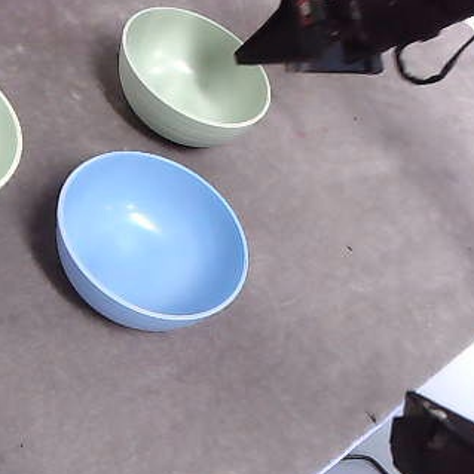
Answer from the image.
is the pale green bowl @ (186,86) thinner than 80 mm across
True or false?
Answer:
false
What's the distance from my viewpoint to the pale green bowl @ (186,86)?
Answer:
Roughly 633 mm from the viewpoint.
